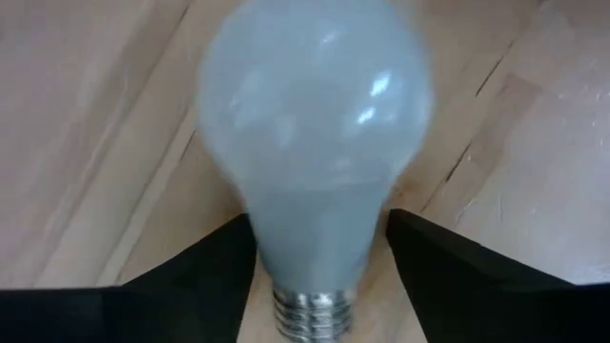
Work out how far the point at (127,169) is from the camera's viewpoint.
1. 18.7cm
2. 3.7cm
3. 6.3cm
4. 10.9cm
4.
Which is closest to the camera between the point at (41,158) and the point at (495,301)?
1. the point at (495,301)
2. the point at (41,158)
1.
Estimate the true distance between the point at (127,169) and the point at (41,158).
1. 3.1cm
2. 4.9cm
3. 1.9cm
1.
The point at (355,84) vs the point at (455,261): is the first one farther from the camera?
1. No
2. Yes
2.
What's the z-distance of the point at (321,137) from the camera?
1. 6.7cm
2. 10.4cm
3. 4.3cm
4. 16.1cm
2.
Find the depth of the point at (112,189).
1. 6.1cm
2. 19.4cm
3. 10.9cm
3.
